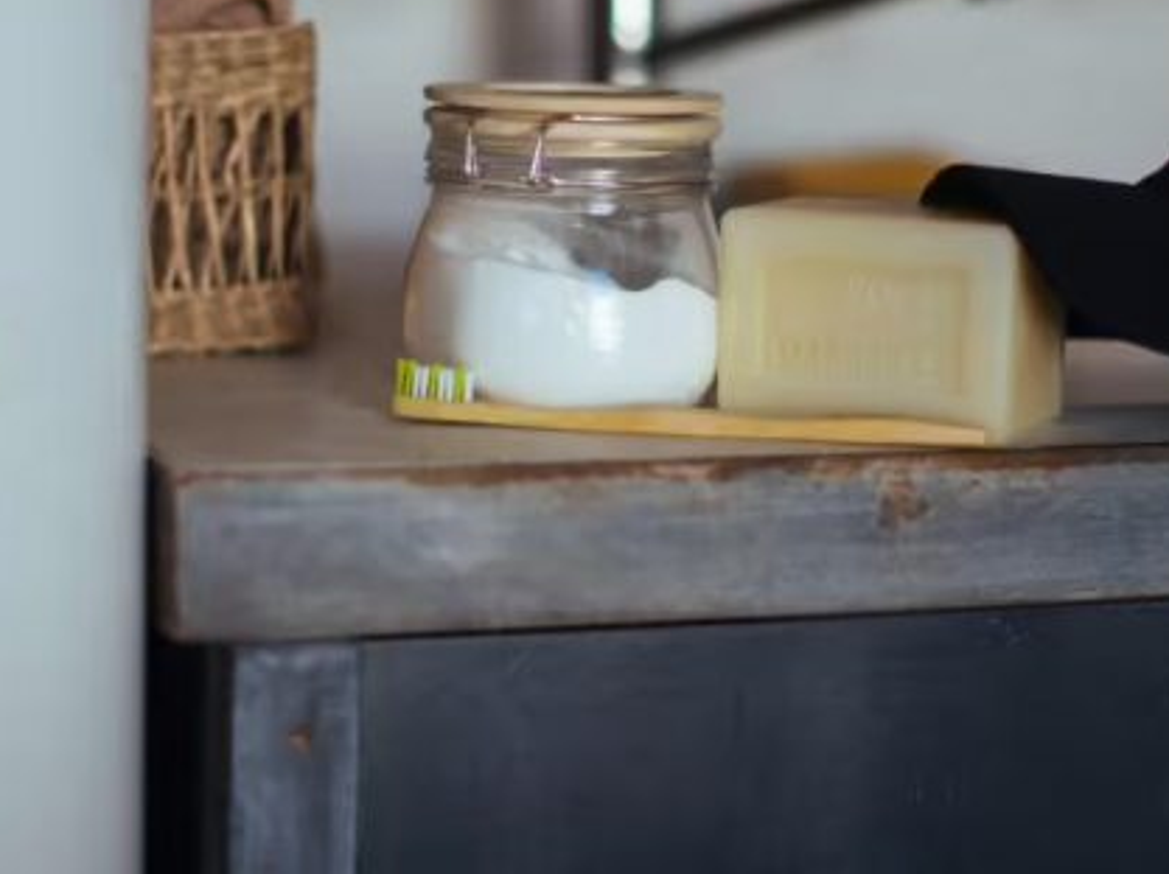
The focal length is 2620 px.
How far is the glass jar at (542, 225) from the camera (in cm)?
85.4
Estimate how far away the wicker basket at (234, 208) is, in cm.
109.5
